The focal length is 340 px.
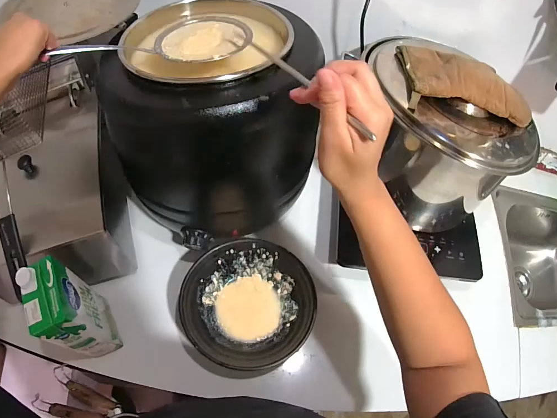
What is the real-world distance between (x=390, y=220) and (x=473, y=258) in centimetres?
35.5

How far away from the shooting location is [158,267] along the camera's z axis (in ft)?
1.801

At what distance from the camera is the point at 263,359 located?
1.436 ft

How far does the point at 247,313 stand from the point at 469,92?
45.9cm

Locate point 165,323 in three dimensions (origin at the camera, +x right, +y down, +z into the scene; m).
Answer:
(-0.179, 0.183, 0.502)

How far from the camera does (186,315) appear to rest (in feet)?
1.487

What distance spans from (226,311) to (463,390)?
0.361m

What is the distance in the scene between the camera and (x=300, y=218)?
62.4 centimetres

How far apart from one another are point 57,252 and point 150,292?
0.169 m

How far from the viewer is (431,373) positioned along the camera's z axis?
0.890 feet

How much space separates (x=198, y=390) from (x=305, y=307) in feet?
0.714

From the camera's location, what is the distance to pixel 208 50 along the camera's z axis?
36.1cm

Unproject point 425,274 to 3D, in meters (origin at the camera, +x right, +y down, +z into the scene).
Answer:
(0.139, 0.060, 0.297)

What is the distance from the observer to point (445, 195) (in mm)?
459

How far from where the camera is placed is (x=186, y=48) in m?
0.362

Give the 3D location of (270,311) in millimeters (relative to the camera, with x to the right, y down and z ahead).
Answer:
(-10, 158, 511)

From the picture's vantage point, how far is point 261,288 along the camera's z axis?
0.528 meters
